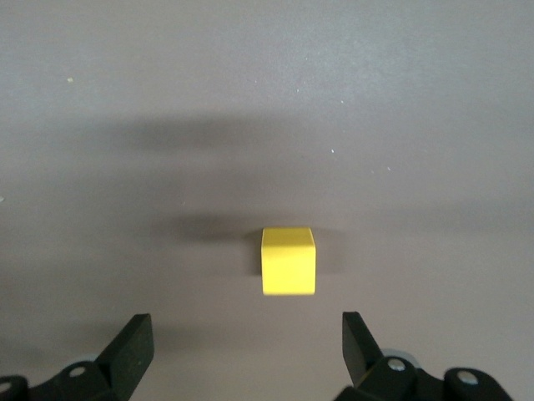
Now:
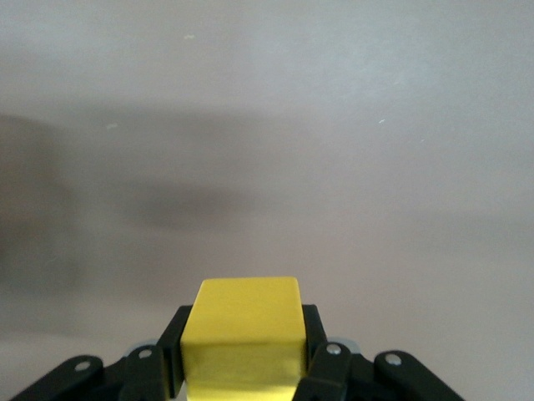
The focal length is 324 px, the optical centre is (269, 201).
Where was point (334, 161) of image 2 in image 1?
[276, 209]
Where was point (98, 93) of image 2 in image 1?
out of view
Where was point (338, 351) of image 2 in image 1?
on the gripper
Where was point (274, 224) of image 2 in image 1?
[218, 291]
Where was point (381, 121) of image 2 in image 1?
[327, 153]
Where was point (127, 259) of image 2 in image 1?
[53, 350]
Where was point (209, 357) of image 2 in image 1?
moved
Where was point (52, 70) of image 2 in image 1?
out of view
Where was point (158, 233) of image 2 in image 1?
[83, 317]
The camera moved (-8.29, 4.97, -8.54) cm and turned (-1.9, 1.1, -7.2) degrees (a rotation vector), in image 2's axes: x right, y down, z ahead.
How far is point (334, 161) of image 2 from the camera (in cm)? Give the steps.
Same point in image 1: (276, 209)
Lens distortion: small
Corrected for the turn = (276, 209) rotated by (1.9, -1.1, 7.2) degrees = (269, 199)
Parallax in x = 269 - 334 = -65 px
Pixels from centre = 269 - 269 = 0 px
Depth = (focal length * move right - pixels from centre * move ahead) / parallax = (324 * (-8.29) - 0 * (-8.54)) / (-65) = (-2685.96 - 0) / (-65) = -2685.96 / (-65) = 41.3 cm
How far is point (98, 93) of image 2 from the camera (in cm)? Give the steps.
Same point in image 1: out of view, so can't triangulate
Estimated depth ≈ 40.5 cm
